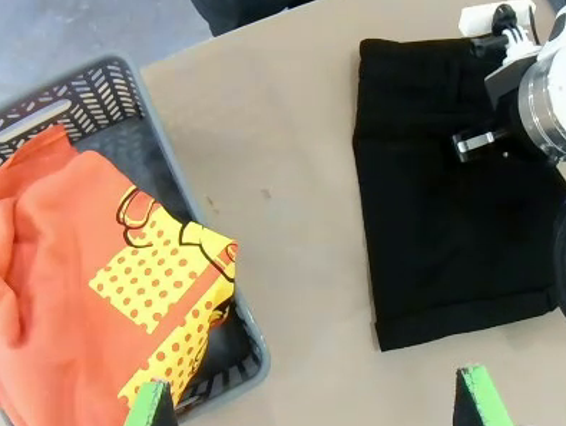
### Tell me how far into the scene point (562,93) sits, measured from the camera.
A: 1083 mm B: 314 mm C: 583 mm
B

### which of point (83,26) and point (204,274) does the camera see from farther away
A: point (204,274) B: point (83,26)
B

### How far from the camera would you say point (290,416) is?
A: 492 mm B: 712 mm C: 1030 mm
A

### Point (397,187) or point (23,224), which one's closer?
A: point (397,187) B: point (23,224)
B

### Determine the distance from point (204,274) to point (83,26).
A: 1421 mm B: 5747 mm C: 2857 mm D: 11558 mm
A

